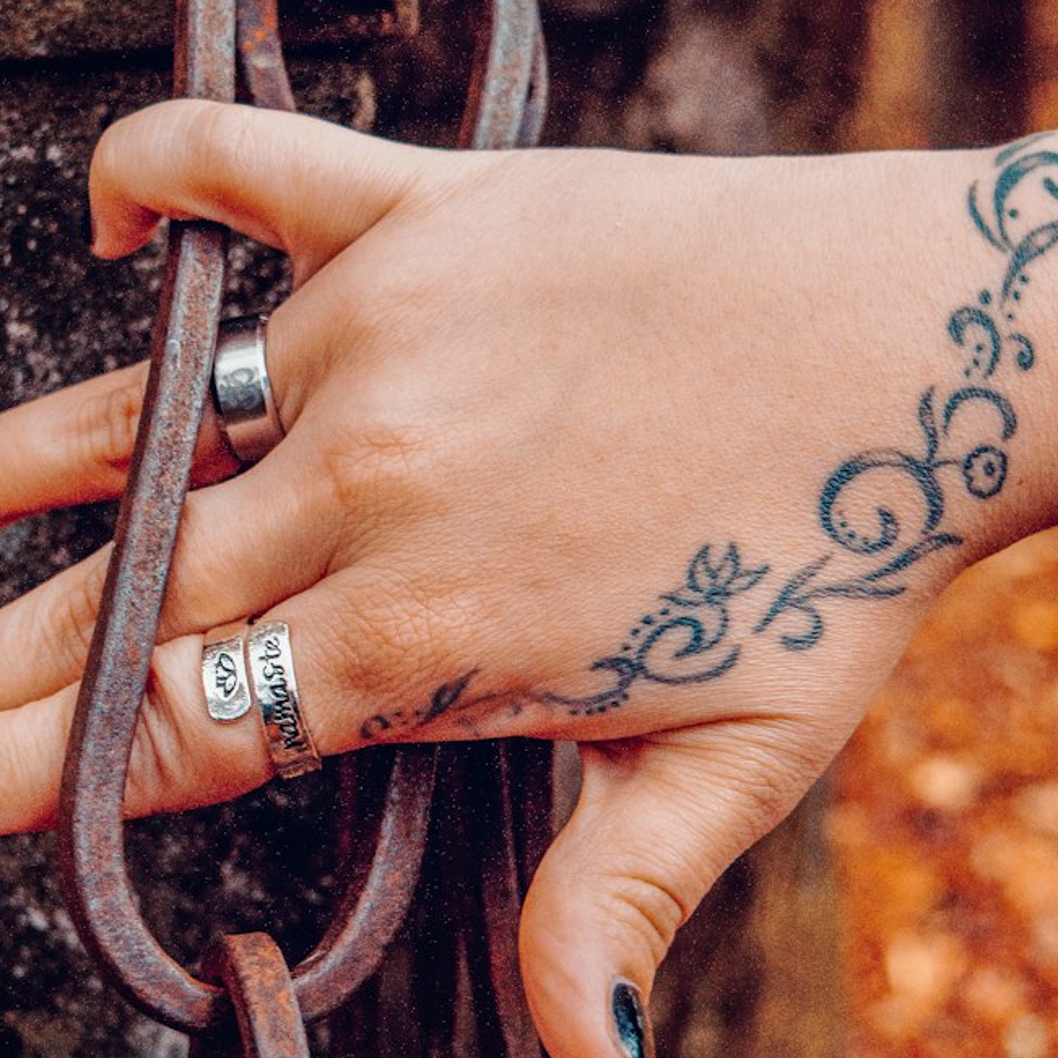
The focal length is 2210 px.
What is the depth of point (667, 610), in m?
0.286
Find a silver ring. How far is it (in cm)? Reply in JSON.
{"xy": [246, 390], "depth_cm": 29.9}
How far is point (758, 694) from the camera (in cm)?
28.8
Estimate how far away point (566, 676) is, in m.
0.288
